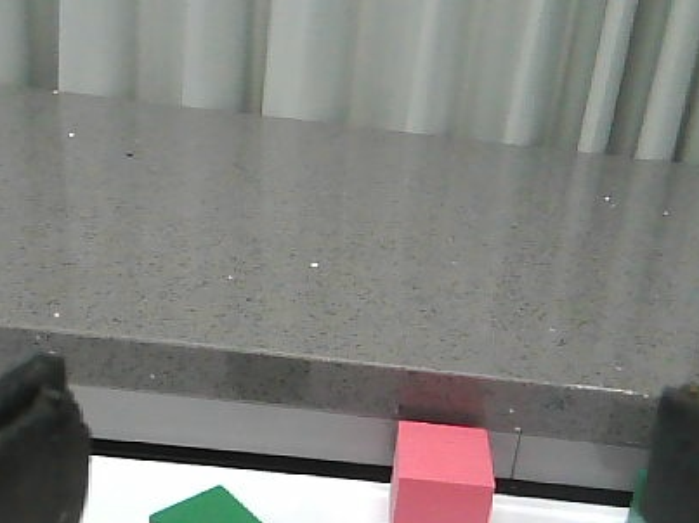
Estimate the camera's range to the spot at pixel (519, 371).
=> 57.4 cm.
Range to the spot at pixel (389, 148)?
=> 106.4 cm.
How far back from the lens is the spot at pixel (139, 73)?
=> 116.9 cm.
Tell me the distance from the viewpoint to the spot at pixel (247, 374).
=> 57.9 cm.
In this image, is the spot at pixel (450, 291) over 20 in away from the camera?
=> Yes.
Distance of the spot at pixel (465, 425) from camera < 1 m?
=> Yes.
